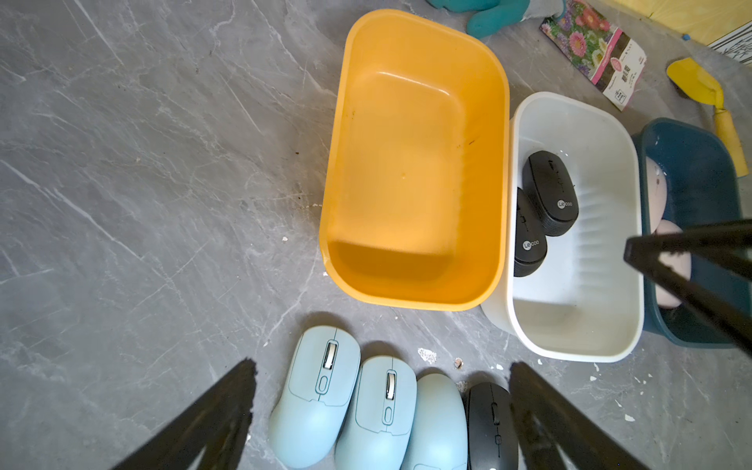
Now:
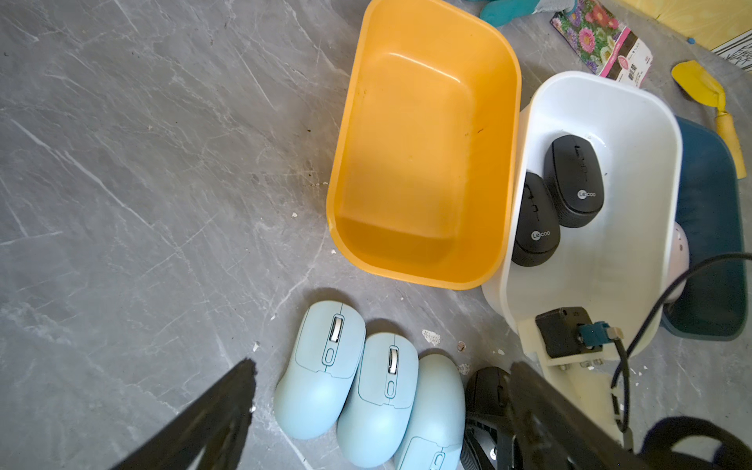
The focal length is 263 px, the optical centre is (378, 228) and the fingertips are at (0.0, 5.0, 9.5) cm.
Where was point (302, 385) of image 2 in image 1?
[296, 414]
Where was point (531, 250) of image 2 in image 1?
[523, 259]
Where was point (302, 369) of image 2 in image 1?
[296, 398]
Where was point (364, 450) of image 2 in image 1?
out of view
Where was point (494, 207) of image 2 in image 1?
[490, 220]
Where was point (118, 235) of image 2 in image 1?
[109, 270]
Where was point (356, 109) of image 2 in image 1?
[344, 132]
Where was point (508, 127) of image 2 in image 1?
[498, 137]
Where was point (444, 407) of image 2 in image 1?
[445, 428]
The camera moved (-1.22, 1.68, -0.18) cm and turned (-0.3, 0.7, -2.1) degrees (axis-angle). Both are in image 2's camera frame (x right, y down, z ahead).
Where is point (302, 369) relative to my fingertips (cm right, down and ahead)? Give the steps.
Same point in image 1: (296, 398)
Lens distortion: small, but non-square pixels can throw off triangulation
Depth by eye ≈ 20.8 cm
Right of the camera ≈ -6.0 cm
Down from the camera ≈ 10.5 cm
Offset = (right, down, depth) − fingertips = (-6.0, 10.5, 20.8) − (0.0, 5.0, 9.5) = (-6.0, 5.5, 11.3) cm
Would closing now pinch that exact spot? no
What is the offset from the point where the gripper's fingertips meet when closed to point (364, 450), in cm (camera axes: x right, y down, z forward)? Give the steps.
Same point in image 1: out of view, so can't triangulate
Depth by eye ≈ 21.6 cm
Right of the camera ≈ -1.1 cm
Down from the camera ≈ 17.2 cm
Offset = (right, down, depth) − fingertips = (-1.1, 17.2, 21.6) − (0.0, 5.0, 9.5) = (-1.1, 12.2, 12.1) cm
Would closing now pinch that exact spot? no
